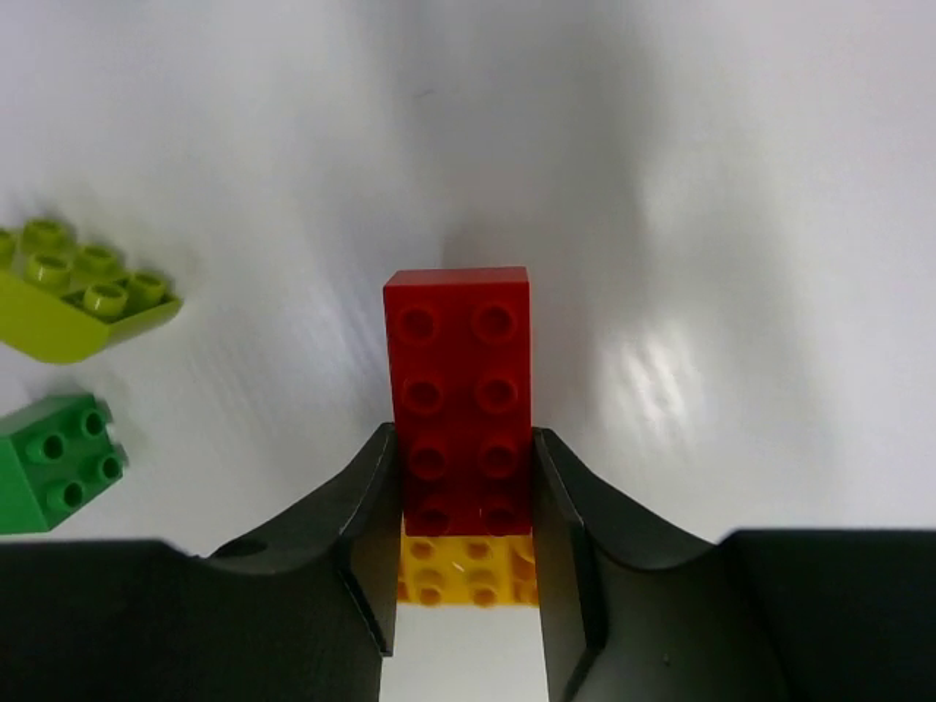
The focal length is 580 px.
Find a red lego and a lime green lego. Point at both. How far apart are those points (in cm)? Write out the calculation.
Red lego: at (457, 322), depth ≈ 12.5 cm
Lime green lego: at (73, 300), depth ≈ 14.5 cm
Offset in the image plane ≈ 9.8 cm
Depth offset = 14.5 - 12.5 = 2.0 cm
Distance = √(offset in the image plane² + depth offset²) = √(9.8² + 2.0²) = 10.0 cm
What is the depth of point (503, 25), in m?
0.137
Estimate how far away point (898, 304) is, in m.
0.146
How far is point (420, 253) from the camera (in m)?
0.157
